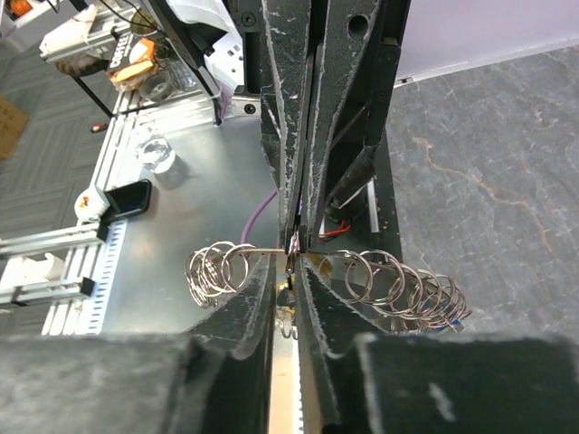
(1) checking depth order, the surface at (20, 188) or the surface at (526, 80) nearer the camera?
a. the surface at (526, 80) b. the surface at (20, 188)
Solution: a. the surface at (526, 80)
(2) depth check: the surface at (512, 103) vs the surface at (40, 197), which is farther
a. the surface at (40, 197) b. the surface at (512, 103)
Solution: a. the surface at (40, 197)
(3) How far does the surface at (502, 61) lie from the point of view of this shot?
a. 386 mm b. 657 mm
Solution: b. 657 mm
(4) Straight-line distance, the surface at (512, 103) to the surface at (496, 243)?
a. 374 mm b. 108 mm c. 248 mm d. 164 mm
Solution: c. 248 mm
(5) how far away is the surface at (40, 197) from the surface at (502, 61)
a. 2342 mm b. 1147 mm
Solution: a. 2342 mm
